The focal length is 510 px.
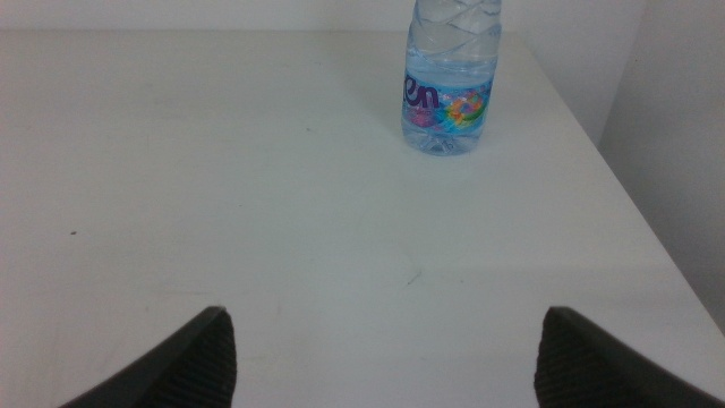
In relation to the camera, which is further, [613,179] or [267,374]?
[613,179]

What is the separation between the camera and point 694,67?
19.46 inches

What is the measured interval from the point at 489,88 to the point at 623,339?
0.190 m

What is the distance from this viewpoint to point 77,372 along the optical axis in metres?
0.250

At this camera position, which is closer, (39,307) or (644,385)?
(644,385)

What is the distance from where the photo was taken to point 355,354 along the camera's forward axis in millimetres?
260

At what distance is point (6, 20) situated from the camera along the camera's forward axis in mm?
586

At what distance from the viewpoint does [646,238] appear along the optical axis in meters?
0.330

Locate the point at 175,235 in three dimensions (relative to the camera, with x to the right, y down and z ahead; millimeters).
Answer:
(-119, 20, 326)

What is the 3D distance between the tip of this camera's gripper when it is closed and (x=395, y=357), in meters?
0.148

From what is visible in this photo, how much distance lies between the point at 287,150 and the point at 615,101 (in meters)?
0.451

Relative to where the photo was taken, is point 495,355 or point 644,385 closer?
point 644,385

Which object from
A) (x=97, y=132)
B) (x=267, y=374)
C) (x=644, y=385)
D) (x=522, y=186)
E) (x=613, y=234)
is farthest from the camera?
(x=97, y=132)

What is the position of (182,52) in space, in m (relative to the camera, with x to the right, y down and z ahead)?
(-0.189, -0.159, 0.542)

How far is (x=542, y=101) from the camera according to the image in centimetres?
47.3

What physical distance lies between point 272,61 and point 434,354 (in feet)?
1.218

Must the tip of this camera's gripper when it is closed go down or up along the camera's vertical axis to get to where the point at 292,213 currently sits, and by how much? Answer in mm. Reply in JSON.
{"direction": "up", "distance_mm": 25}

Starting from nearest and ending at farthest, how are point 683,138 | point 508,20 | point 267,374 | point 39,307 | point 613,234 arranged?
1. point 267,374
2. point 39,307
3. point 613,234
4. point 683,138
5. point 508,20

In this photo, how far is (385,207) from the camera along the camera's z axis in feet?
1.146

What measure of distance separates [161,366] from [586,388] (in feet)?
0.250

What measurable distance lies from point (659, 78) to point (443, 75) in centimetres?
33.1

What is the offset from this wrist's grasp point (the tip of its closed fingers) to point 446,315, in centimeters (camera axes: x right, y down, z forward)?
(3.9, 2.9, 16.1)

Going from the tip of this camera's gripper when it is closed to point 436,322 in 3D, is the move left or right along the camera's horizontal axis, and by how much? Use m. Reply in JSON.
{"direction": "right", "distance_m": 0.033}

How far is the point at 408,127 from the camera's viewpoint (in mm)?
396

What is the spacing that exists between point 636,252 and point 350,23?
40.5cm

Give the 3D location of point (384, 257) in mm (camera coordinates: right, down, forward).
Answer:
(13, 33, 312)

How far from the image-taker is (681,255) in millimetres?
512
